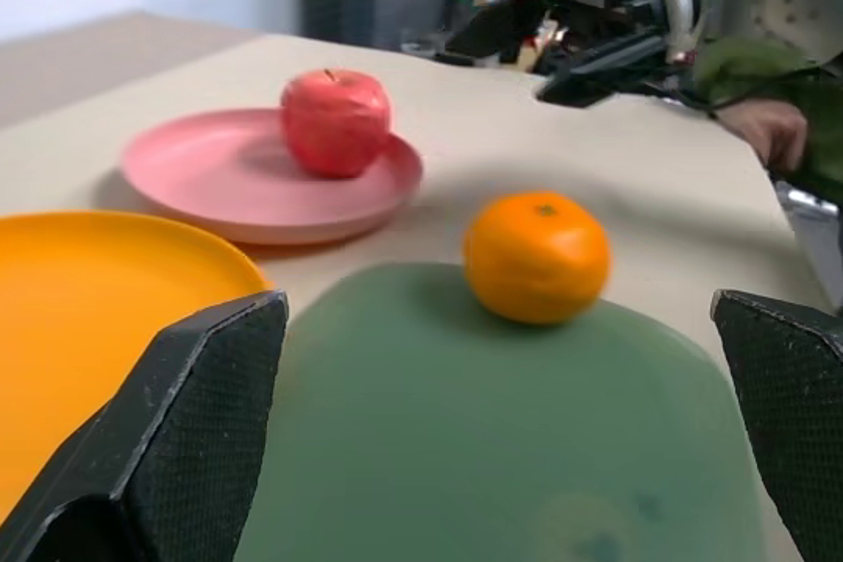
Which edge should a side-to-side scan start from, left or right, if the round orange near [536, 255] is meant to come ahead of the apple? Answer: Right.
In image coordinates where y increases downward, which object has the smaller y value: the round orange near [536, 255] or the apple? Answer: The apple.
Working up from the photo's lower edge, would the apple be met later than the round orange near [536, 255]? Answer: Yes.
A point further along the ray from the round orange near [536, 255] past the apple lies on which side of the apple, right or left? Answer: Left.
